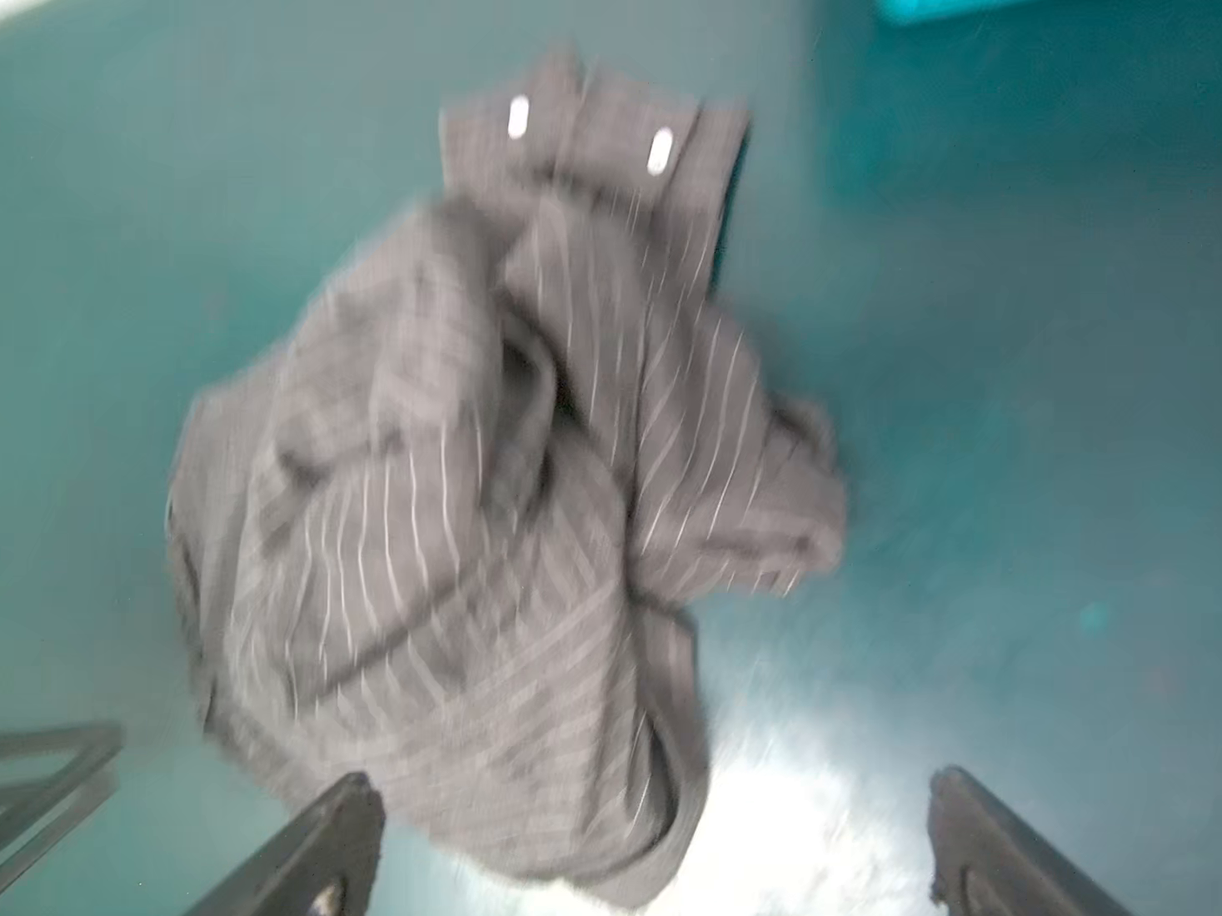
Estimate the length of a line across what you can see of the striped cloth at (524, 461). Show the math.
Actual size ≈ 23.5 cm
Opposite edges: (286, 338), (776, 592)
Apparent size = √((776 − 286)² + (592 − 338)²) = 552 px
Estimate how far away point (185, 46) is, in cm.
41.5
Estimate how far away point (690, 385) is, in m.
0.238
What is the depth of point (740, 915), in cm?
25.8
